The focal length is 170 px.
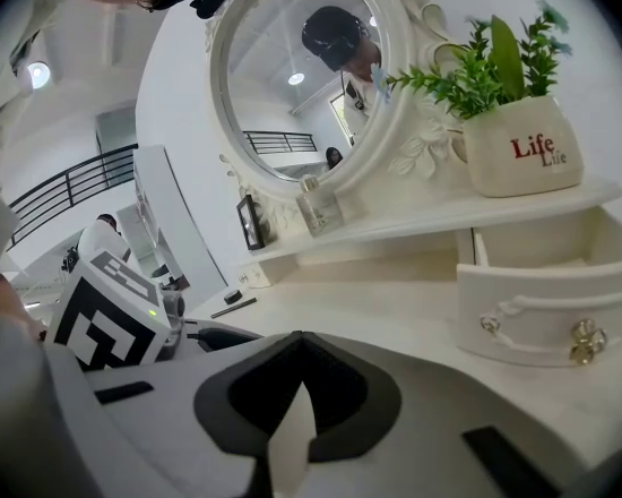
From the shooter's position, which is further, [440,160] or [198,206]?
[198,206]

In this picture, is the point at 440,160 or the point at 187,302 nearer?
the point at 440,160

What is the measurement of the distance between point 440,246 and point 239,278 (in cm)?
49.9

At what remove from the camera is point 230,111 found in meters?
0.417

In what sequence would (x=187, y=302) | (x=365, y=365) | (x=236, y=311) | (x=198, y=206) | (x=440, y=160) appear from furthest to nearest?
1. (x=187, y=302)
2. (x=198, y=206)
3. (x=236, y=311)
4. (x=440, y=160)
5. (x=365, y=365)

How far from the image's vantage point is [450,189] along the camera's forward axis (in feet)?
0.657

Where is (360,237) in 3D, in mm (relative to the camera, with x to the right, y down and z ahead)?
(59, -14, 201)

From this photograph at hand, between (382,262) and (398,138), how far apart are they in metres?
0.205

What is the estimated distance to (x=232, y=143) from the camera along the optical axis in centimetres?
42.3

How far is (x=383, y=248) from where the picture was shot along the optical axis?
310 mm

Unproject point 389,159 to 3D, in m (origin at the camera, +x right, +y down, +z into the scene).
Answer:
(0.123, -0.140, 0.237)

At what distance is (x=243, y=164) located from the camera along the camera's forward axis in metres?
0.426

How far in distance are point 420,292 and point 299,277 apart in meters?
0.271

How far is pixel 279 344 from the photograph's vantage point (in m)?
0.088

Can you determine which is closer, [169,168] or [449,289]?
[449,289]

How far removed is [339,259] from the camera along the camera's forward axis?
386mm

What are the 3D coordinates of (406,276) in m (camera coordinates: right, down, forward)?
(0.139, 0.040, 0.229)

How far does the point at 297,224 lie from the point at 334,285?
0.197 m

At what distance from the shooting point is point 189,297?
42.97 inches

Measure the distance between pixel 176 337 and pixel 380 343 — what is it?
17.8 cm

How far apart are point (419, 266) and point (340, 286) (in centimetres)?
13.0

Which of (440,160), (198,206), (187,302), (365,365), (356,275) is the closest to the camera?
(365,365)

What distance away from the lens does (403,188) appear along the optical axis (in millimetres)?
247
